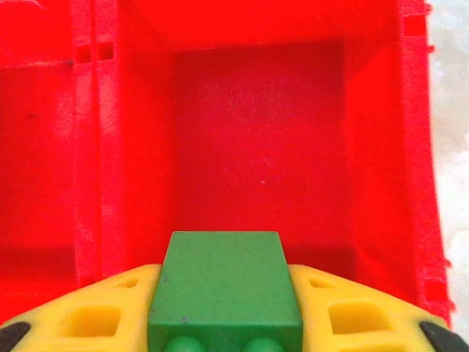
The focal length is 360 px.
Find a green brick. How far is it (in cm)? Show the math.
Pixel: (225, 307)
Opposite edges: (153, 297), (295, 297)
Apparent size = 295 - 153 = 142 px
Real size ≈ 2.9 cm
Distance = focal length × real size / apparent size = 360 × 2.9 / 142 = 7.4 cm
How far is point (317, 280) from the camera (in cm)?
8.0
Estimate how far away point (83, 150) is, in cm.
13.6
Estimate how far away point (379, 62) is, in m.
0.144
